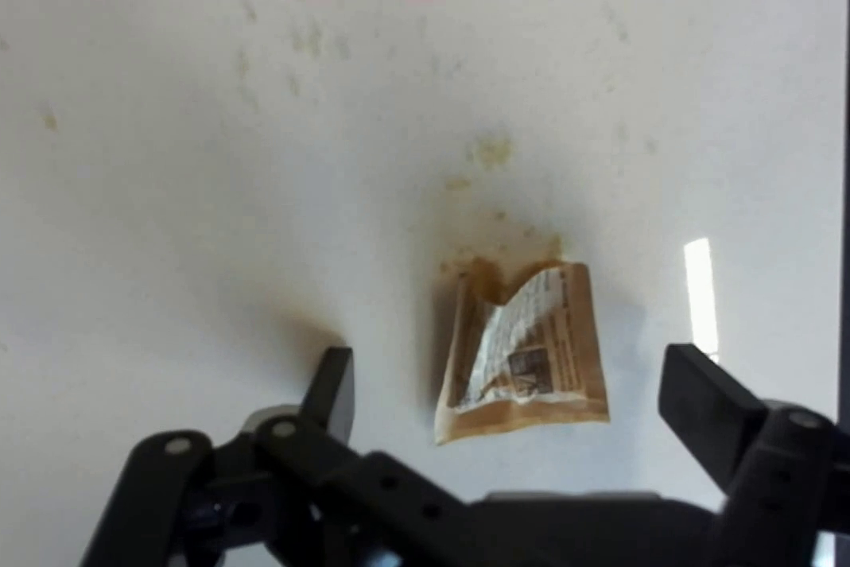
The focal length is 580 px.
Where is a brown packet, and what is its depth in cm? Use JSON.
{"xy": [524, 372], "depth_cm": 15.3}
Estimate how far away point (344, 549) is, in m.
0.10
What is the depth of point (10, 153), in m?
0.12
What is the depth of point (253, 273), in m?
0.14
